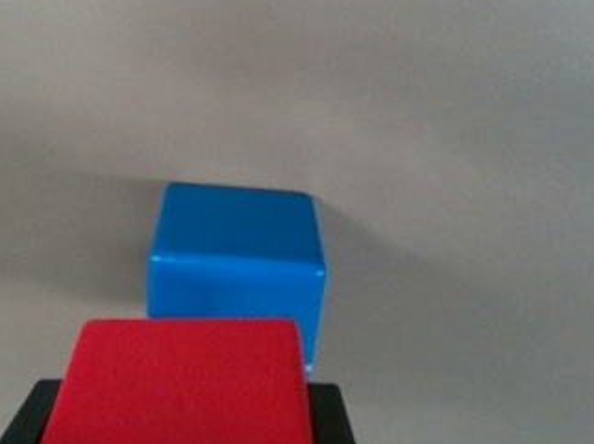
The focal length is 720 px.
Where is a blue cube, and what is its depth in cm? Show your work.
Location: (239, 258)
Edge pixels: (148, 259), (324, 284)
Apparent span = √((324 − 148)² + (284 − 259)²) = 178 px
Actual span ≈ 5.0 cm
Distance from the camera = focal length × actual span ÷ apparent span = 720 × 5.0 ÷ 178 = 20.2 cm
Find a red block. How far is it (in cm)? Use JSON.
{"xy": [178, 428], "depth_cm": 13.1}
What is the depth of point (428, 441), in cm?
28.5
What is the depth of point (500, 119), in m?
0.232
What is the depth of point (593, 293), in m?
0.258
